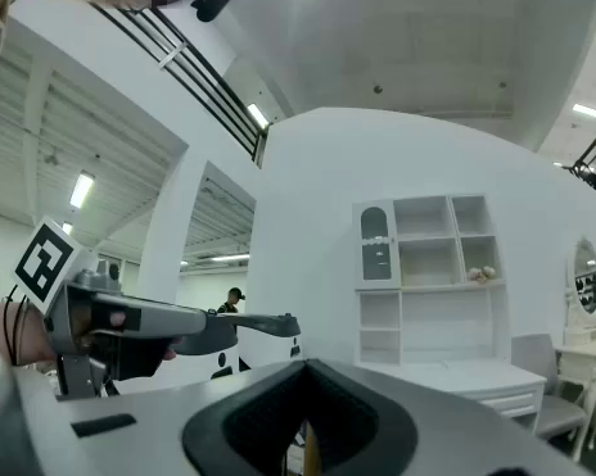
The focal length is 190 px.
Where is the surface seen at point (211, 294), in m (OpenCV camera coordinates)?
(-2.639, 1.649, 5.428)

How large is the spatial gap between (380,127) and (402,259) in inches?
60.37

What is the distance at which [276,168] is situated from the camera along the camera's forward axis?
2.477m

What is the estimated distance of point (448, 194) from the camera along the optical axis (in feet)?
3.816

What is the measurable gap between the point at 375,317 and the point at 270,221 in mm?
1466

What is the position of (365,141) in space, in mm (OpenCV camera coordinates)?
(714, -1058, 1980)

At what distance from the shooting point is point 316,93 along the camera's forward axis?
162.98 inches

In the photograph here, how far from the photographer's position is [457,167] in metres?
1.412

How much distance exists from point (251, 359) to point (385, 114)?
8.907ft

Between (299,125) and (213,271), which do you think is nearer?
(299,125)

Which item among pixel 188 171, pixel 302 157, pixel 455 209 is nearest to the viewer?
pixel 455 209

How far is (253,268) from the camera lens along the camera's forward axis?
2.044m

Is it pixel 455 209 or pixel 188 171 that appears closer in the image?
pixel 455 209

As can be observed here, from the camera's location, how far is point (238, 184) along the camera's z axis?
2.176 metres

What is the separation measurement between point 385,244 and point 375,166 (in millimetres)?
949

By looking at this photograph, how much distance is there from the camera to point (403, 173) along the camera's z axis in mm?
1632

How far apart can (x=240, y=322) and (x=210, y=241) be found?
396.8 centimetres

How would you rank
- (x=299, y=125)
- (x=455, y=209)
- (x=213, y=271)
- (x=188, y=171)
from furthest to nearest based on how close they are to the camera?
(x=213, y=271), (x=299, y=125), (x=188, y=171), (x=455, y=209)

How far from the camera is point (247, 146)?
277.1 centimetres

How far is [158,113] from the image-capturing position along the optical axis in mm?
1286

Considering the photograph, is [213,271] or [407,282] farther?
[213,271]

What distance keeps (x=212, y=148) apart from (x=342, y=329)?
6.834ft

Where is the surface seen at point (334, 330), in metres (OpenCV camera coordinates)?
(0.292, 0.730, 1.412)
